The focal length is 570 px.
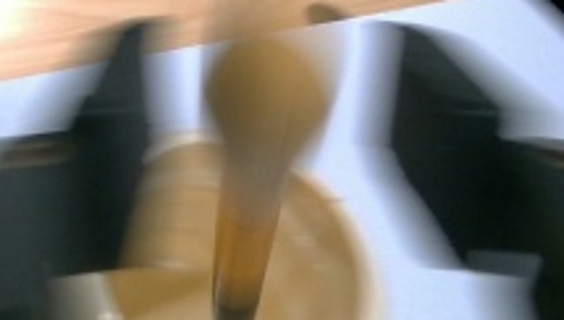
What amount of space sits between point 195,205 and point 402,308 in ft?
0.474

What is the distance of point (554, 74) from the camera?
50.8 cm

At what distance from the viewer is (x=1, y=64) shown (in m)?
0.313

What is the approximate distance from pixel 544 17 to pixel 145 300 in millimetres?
504

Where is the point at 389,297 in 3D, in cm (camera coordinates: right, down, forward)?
(5.4, 6.9, 29.8)

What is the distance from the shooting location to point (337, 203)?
18.5 centimetres

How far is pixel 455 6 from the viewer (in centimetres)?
52.1

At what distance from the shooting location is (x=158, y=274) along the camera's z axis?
0.226 m

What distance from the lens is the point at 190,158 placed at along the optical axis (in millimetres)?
181

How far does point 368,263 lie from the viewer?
175mm

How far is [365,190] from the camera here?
13.28 inches

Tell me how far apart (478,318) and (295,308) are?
5.72 inches

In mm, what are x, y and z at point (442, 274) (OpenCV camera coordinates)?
(86, 61, 321)

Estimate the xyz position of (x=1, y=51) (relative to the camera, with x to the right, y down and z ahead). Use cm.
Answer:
(-16.5, -6.4, 31.9)

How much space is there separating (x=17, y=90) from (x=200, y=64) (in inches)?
4.39

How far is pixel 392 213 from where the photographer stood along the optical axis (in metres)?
0.333

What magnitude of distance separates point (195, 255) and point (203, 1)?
0.255 m
